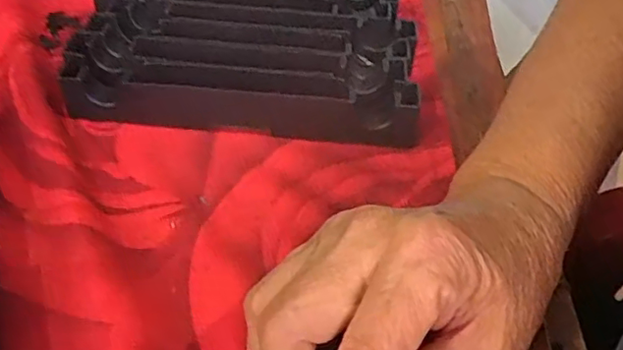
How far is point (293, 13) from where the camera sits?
40.0cm

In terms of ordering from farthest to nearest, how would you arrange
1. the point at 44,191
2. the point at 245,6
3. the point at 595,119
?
the point at 245,6
the point at 44,191
the point at 595,119

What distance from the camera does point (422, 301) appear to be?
197mm

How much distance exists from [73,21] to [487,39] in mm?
295

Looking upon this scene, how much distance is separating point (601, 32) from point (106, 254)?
0.249 m

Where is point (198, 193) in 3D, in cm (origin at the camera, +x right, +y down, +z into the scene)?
(-5.7, 0.9, 31.5)

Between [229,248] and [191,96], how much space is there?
0.315 ft

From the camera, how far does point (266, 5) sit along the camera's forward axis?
0.406m

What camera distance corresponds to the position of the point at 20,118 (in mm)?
345

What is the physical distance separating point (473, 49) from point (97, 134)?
261 millimetres

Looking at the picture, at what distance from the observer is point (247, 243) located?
0.293m

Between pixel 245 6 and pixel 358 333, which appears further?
pixel 245 6

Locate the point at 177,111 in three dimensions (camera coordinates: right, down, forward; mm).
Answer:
(-75, -35, 347)

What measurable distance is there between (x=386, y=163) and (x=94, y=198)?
15.2 cm

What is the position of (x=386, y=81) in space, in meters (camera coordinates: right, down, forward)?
(0.044, -0.055, 0.369)

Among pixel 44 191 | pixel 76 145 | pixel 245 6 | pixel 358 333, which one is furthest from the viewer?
pixel 245 6

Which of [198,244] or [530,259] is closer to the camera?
[530,259]

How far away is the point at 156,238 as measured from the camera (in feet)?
0.962

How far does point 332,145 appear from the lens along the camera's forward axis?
348 millimetres

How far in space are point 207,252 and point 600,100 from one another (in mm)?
187

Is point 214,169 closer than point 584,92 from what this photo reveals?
No

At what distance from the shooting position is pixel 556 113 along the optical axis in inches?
10.70

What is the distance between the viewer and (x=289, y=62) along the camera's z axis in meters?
0.362
